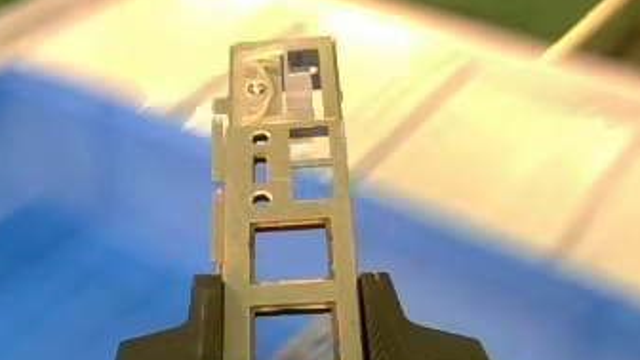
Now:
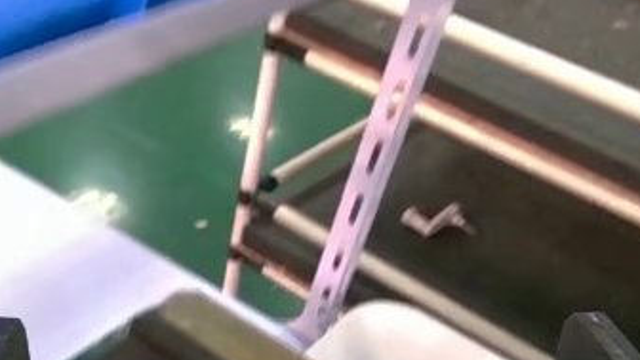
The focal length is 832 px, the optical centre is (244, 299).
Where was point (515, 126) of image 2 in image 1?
out of view
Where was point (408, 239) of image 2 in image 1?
out of view
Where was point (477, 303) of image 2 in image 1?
out of view
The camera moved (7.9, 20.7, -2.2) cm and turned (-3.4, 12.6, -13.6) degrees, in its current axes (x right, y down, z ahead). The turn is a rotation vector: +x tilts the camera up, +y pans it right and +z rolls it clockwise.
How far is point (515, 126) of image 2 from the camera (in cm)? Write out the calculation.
In image 1: out of view, so can't triangulate
Depth by eye ≈ 100.7 cm
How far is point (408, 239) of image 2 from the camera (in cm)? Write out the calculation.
In image 1: out of view, so can't triangulate
Depth by eye ≈ 135.8 cm
